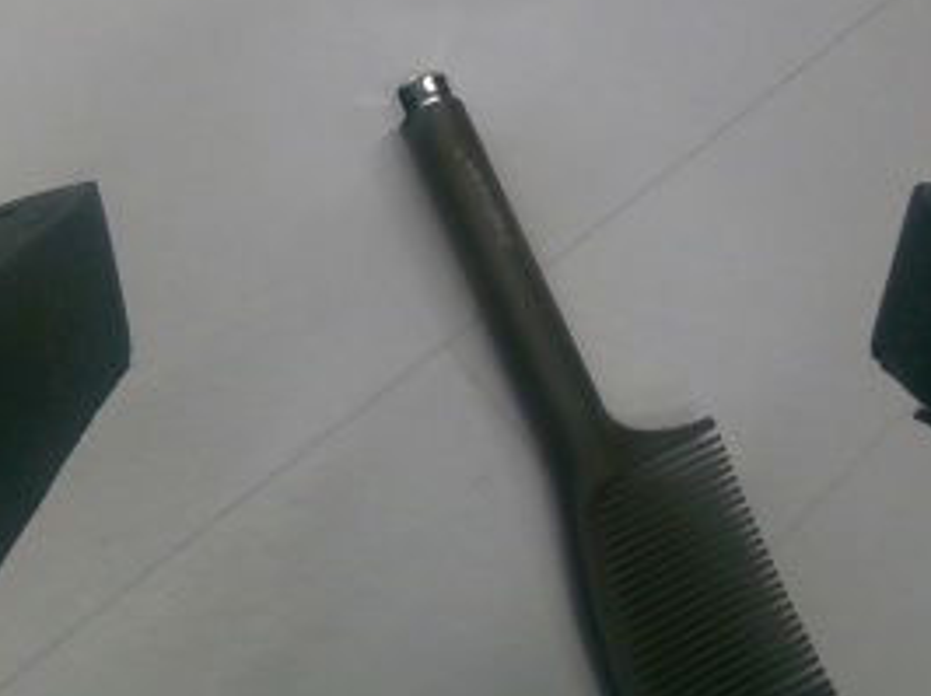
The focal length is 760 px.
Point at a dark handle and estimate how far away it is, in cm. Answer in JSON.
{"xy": [540, 361], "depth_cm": 19.4}
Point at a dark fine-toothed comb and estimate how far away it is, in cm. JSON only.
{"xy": [691, 624], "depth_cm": 18.3}
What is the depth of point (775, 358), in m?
0.208
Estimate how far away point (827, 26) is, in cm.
24.5
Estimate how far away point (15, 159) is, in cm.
20.6
